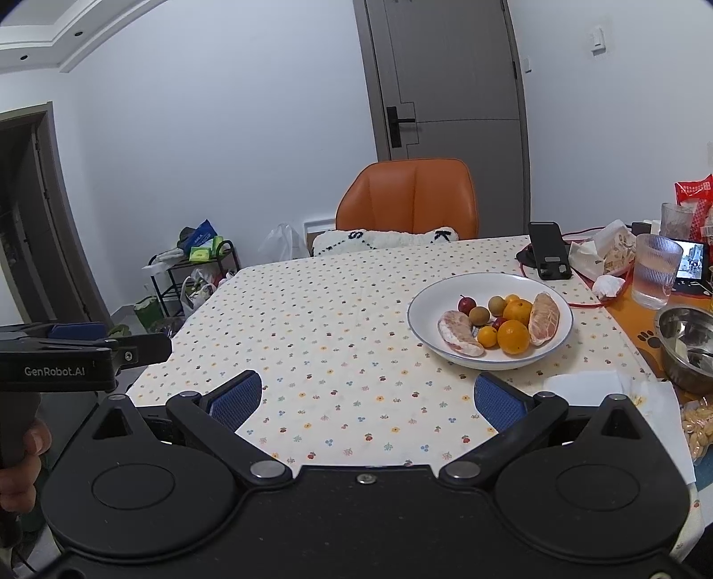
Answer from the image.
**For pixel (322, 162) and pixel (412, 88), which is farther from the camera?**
Pixel (322, 162)

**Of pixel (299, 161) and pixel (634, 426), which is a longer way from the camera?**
Pixel (299, 161)

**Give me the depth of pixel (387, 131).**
Approx. 1.68 m

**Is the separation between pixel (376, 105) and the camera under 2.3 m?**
Yes

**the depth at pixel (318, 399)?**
Approx. 0.35 m

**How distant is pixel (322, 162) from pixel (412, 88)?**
Approx. 0.67 m

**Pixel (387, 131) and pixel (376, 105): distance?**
Approx. 0.16 m

